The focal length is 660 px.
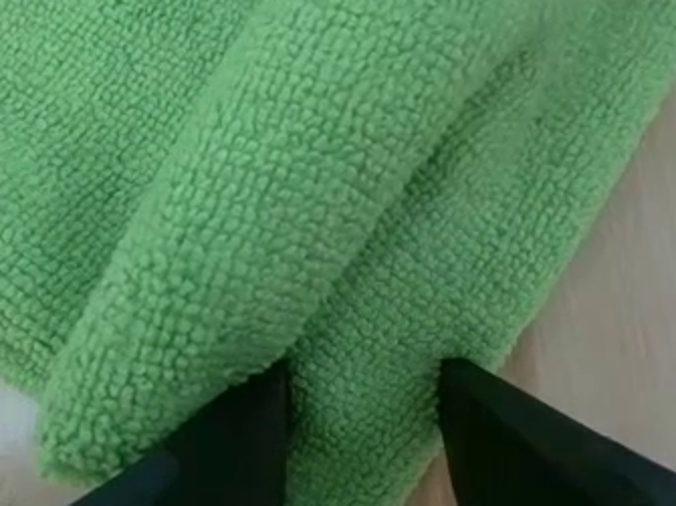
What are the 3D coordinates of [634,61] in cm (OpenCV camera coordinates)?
(5.4, -3.5, 12.3)

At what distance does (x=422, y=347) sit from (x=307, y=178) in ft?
0.116

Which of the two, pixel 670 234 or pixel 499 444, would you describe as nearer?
pixel 499 444

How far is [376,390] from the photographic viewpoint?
0.348 feet

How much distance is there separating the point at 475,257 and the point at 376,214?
0.88 inches

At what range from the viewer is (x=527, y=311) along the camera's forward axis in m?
0.113

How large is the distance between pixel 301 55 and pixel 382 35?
12 mm

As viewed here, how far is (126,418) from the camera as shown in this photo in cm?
9.0

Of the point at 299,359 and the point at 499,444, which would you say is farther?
the point at 299,359

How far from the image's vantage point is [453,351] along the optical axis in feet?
0.360

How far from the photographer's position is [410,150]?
3.91 inches

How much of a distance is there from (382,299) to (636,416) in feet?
0.164

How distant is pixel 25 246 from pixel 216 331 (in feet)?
0.133

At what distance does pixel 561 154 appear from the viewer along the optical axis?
0.119m

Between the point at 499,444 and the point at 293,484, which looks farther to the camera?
the point at 293,484

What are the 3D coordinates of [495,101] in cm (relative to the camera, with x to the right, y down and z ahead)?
(2.7, -2.6, 11.5)

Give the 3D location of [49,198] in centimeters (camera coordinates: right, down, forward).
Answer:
(-5.0, -0.9, 11.0)

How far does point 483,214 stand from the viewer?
114 mm

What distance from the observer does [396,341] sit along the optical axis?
0.108m

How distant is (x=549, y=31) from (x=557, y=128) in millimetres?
17

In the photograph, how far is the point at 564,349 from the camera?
11.7cm
